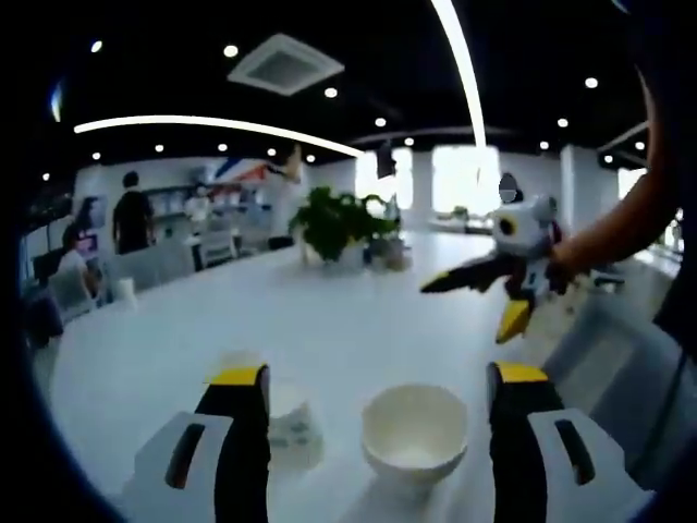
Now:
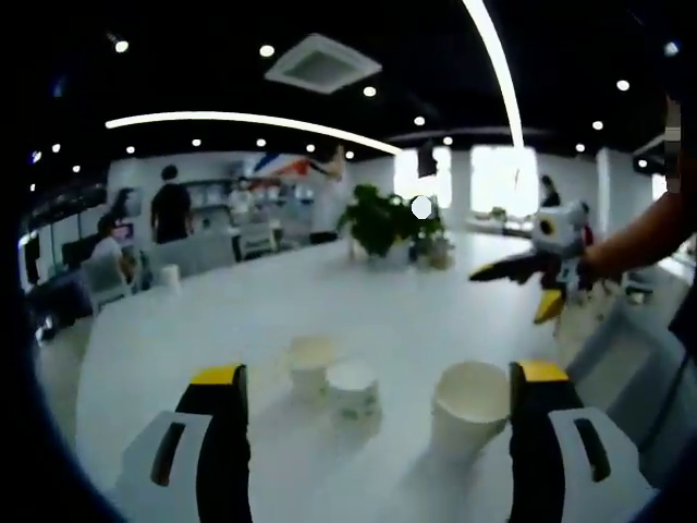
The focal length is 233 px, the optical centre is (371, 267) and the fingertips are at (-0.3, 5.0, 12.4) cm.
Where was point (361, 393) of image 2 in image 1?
[285, 420]
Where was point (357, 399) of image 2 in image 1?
[285, 426]
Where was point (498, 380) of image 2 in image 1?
[447, 405]
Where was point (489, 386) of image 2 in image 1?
[436, 412]
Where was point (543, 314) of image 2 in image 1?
[508, 330]
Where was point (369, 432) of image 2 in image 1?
[307, 461]
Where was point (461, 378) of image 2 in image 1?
[399, 402]
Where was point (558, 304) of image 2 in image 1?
[525, 316]
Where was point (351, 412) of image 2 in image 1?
[279, 440]
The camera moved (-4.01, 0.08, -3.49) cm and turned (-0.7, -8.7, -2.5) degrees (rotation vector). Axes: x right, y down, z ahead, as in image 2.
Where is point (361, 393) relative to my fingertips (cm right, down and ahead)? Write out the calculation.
Match in image 1: (285, 420)
Lens distortion: too large to triangulate
Estimated depth ≈ 19.2 cm
Right of the camera ≈ -1.0 cm
Down from the camera ≈ 11.6 cm
From the fingertips = (right, down, depth) - fingertips = (-1.0, 11.6, 19.2) - (-0.3, 5.0, 12.4) = (-0.7, 6.6, 6.8) cm
If I closed now, would that point be between the fingertips? no
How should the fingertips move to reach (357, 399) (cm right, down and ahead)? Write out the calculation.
Match in image 1: (285, 426)
Lens distortion: too large to triangulate
Estimated depth ≈ 19.2 cm
Right of the camera ≈ -1.3 cm
Down from the camera ≈ 12.3 cm
From the fingertips = (right, down, depth) - fingertips = (-1.3, 12.3, 19.2) - (-0.3, 5.0, 12.4) = (-1.0, 7.3, 6.8) cm
If I closed now, would that point be between the fingertips? no
